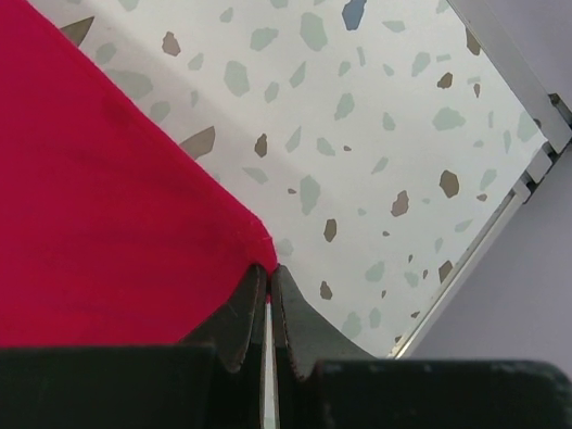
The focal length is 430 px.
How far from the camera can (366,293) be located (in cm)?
27.3

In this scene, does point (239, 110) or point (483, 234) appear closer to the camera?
point (239, 110)

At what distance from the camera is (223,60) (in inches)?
8.63

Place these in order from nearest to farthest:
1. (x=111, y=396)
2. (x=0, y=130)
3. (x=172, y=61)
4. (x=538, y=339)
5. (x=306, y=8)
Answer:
(x=111, y=396) < (x=0, y=130) < (x=172, y=61) < (x=306, y=8) < (x=538, y=339)

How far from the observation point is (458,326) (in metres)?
0.316

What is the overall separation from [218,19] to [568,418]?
0.223 m

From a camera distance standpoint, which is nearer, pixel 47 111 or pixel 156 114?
pixel 47 111

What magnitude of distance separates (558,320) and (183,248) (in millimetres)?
245

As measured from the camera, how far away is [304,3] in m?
0.230

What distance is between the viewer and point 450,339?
31.4 cm

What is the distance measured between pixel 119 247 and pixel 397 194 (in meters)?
0.167

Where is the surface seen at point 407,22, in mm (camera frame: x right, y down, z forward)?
(71, -112, 253)

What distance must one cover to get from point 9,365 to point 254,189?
206mm

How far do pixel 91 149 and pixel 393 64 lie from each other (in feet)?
0.571

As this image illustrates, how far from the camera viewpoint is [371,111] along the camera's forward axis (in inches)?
10.01

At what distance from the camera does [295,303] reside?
105mm

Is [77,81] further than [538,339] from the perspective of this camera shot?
No

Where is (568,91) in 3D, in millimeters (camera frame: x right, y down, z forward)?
(204, -88, 313)

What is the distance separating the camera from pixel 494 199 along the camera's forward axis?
0.298 meters

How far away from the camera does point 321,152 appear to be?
0.810 feet

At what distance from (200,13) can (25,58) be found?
0.083 meters

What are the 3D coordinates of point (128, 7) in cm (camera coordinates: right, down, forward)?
(-7.4, -9.8, 20.0)

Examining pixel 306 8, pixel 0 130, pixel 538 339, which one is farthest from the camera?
pixel 538 339
